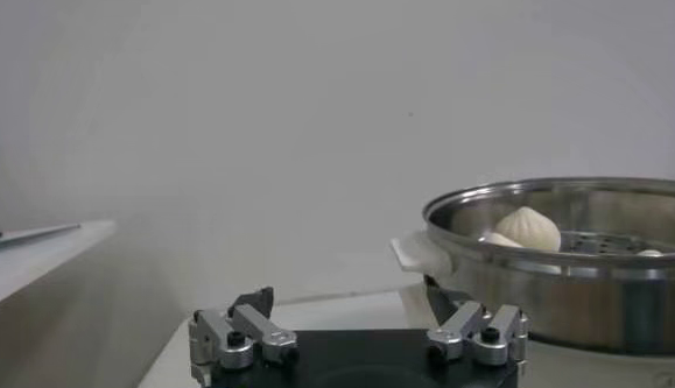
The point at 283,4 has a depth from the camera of 0.628 m.
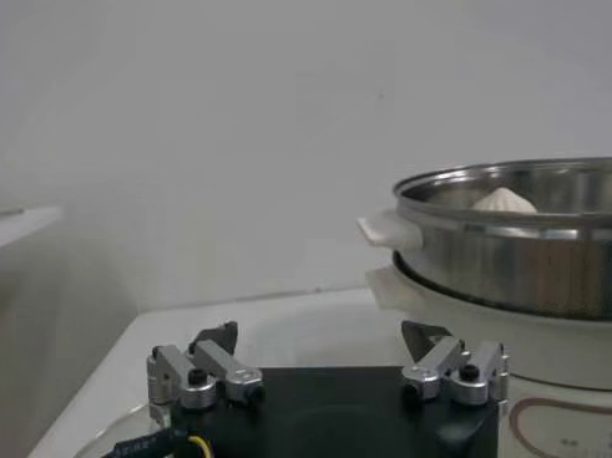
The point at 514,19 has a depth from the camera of 0.645 m.
